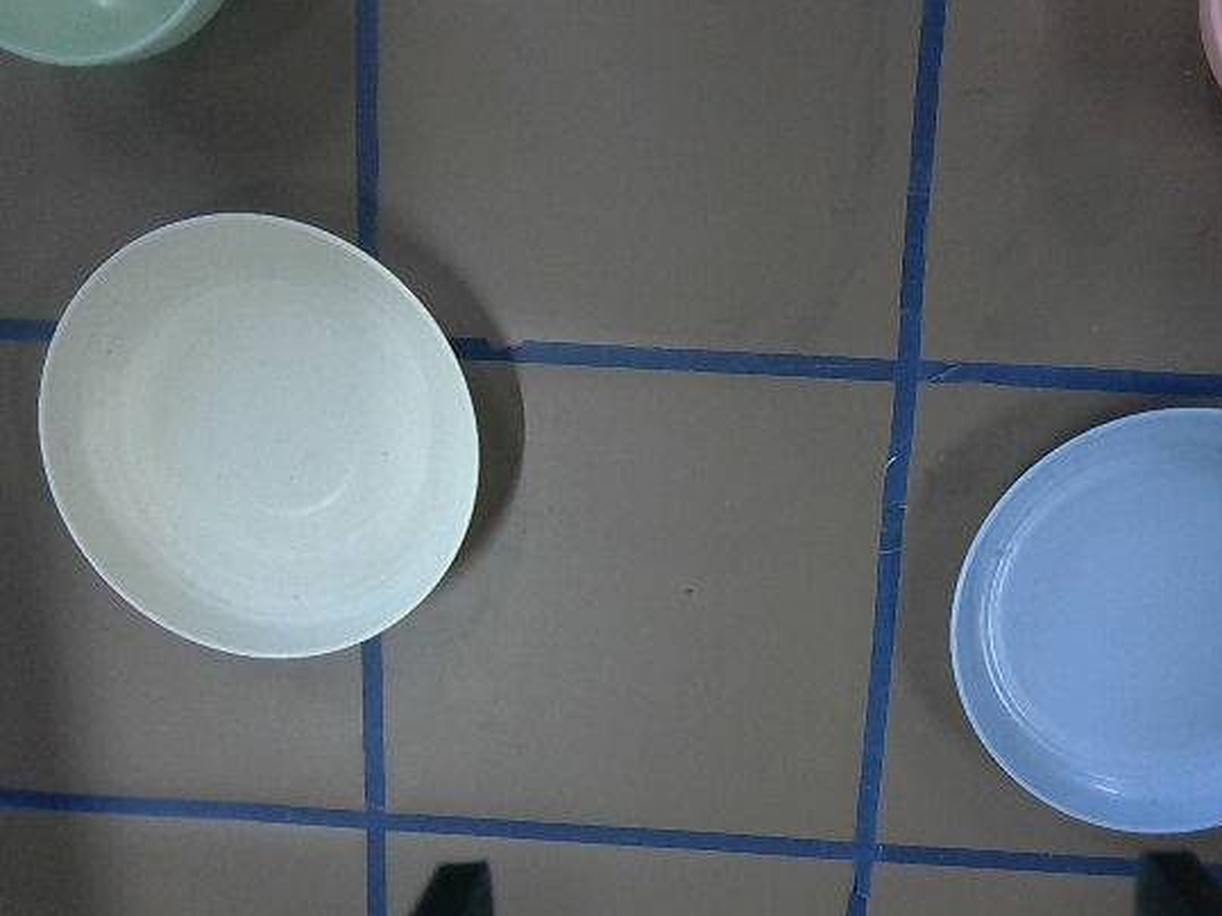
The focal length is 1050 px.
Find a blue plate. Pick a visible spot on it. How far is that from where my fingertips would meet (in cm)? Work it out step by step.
Where the fingertips would meet: at (807, 880), depth ~ 16.0 cm
Blue plate: at (1175, 608), depth ~ 49.7 cm
Forward = object depth - fingertip depth = 49.7 - 16.0 = 33.7 cm
Right of the fingertips ~ 19.8 cm
Down from the fingertips ~ -0.7 cm
Straight-line distance = sqrt(forward**2 + right**2 + down**2) = sqrt(33.7**2 + 19.8**2 + (-0.7)**2) = 39.1 cm
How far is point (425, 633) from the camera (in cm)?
51.4
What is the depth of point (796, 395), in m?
0.48
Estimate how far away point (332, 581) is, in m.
0.50
